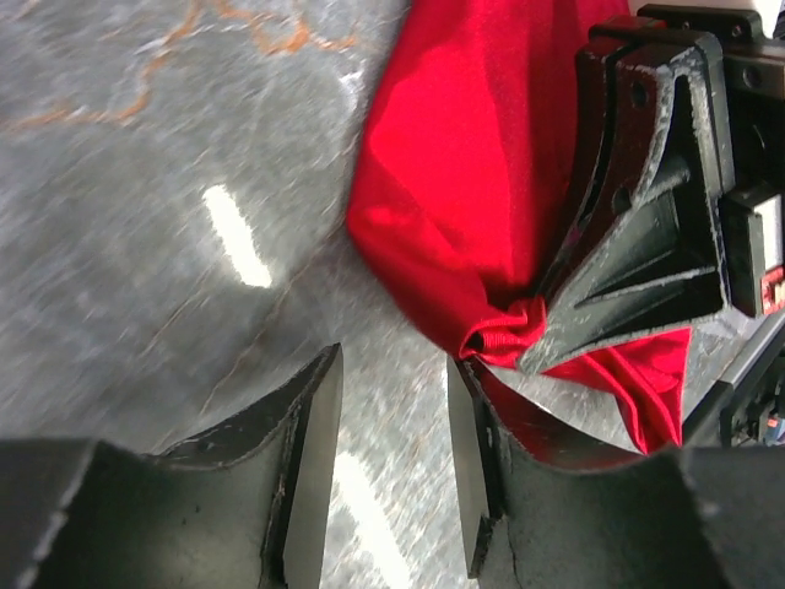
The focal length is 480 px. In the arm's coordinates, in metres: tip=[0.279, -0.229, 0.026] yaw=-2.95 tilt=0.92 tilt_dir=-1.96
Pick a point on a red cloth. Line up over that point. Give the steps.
Red cloth: at (464, 166)
Where the gripper would land: (362, 344)
Offset right in the image: about 0.038 m
Offset up in the image: about 0.061 m
Image right, in the arm's axes = (cos(yaw), sin(yaw)) = (cos(-2.95), sin(-2.95)) = (-0.982, -0.190)
Image up, in the arm's axes = (-sin(yaw), cos(yaw)) = (0.190, -0.982)
Move = offset right * image right + offset up * image up = 0.038 * (-0.982, -0.190) + 0.061 * (0.190, -0.982) = (-0.026, -0.067) m
New position = tip + move = (0.279, -0.229) + (-0.026, -0.067) = (0.253, -0.296) m
Distance to move = sqrt((-0.026)^2 + (-0.067)^2) = 0.072 m
Lined up to begin with (within 0.02 m)? 0.072 >= 0.02, so no
